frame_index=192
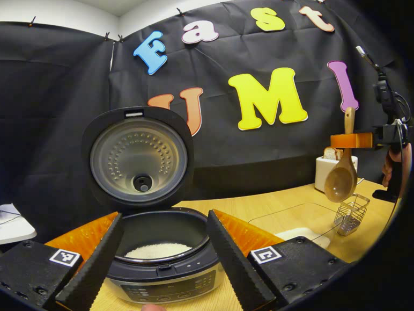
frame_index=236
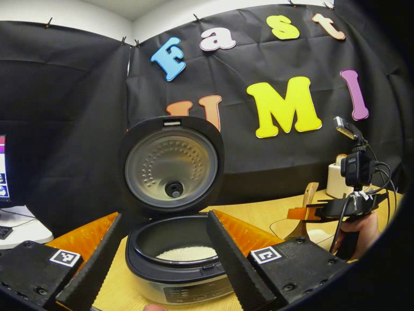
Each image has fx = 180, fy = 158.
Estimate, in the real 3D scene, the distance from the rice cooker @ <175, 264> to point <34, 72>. 105.2 centimeters
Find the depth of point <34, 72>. 40.9 centimeters
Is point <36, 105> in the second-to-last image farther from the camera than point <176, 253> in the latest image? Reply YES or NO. YES
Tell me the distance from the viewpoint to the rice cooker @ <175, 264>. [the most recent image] 19.4 centimeters
